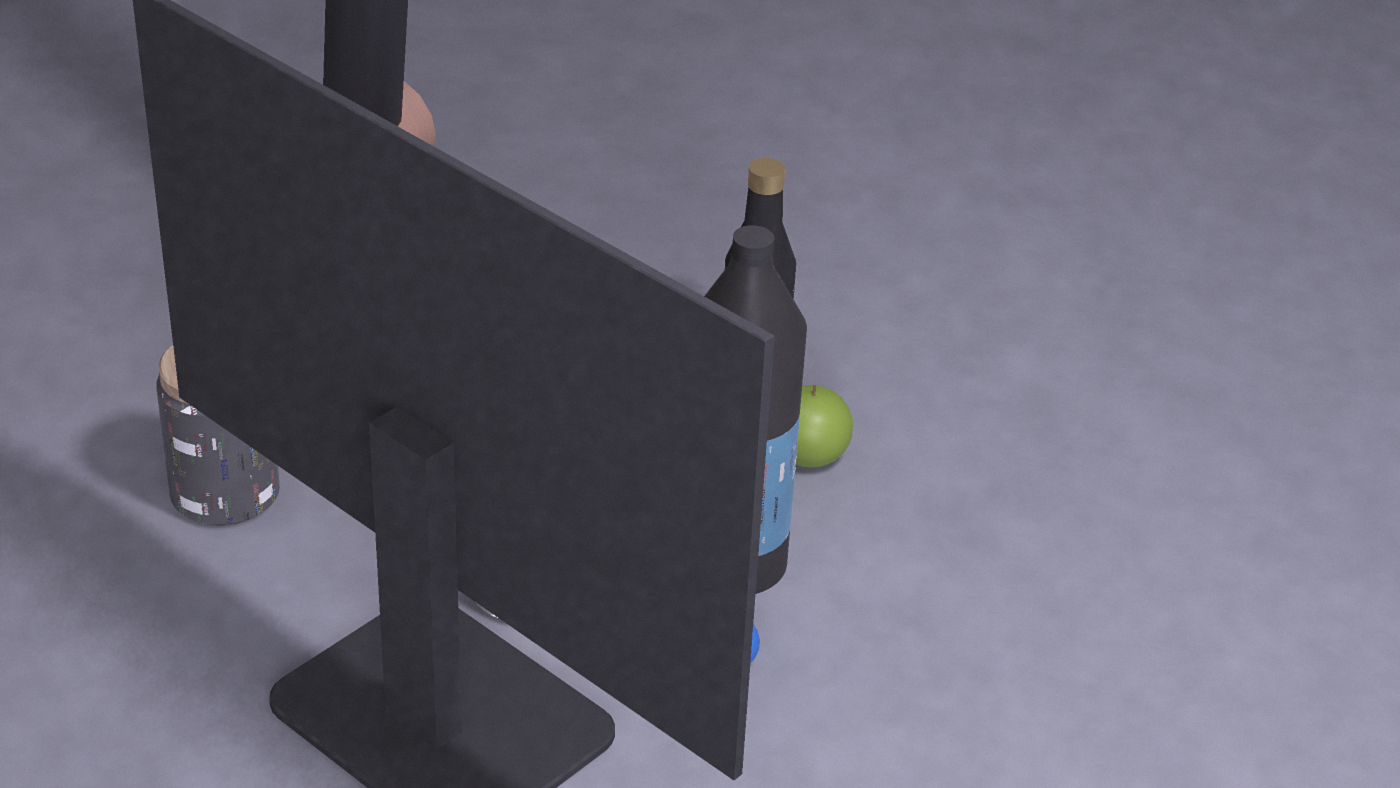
Between the spot at pixel (755, 15) and the monitor @ (461, 425), the one that lies farther from the camera is the spot at pixel (755, 15).
The camera depth at the spot at pixel (919, 98) is 250 cm.
distance from the spot at pixel (173, 404) to the monitor @ (461, 425) is roughly 39 cm
Looking through the camera, the spot at pixel (577, 212) is about 230 cm away.
Comparing the spot at pixel (173, 404) and the spot at pixel (1145, 155), the smaller distance from the camera belongs to the spot at pixel (173, 404).
Seen from the camera, the spot at pixel (182, 727) lies at a depth of 173 cm.
